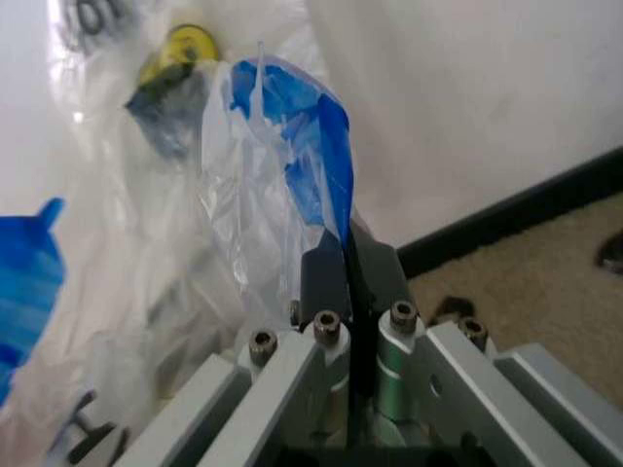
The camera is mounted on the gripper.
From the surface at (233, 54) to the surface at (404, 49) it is 20 cm.
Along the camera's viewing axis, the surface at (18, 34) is 41 cm out.
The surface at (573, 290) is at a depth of 39 cm.
